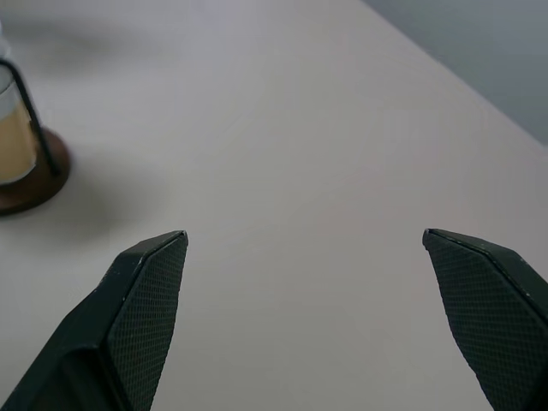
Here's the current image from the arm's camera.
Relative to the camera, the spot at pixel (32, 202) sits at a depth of 28.6 cm.
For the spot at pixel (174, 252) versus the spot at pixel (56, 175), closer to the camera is the spot at pixel (174, 252).
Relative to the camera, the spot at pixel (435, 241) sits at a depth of 9.7 cm.
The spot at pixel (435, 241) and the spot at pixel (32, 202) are 31.4 cm apart.
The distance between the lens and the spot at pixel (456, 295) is 8.6 cm.
